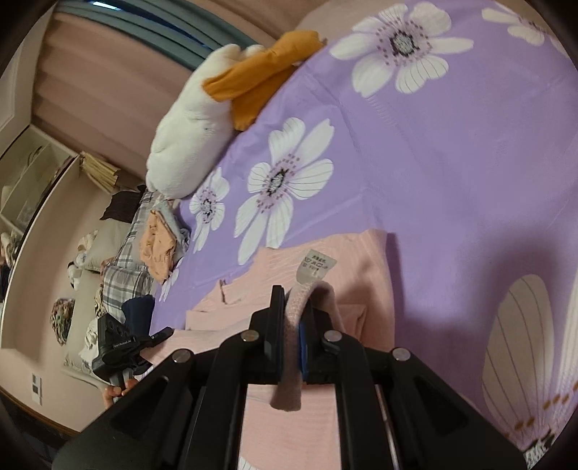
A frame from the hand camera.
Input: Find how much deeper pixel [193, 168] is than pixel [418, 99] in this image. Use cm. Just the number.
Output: 32.8
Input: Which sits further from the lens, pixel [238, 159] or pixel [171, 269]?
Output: pixel [171, 269]
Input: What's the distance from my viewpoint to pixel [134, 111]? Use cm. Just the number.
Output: 102.2
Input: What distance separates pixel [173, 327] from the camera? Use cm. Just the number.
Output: 49.0
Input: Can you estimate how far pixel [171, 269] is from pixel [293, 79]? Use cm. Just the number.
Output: 69.6
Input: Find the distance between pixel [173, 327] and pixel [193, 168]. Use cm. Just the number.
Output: 42.0
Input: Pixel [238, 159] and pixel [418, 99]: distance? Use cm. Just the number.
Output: 38.0
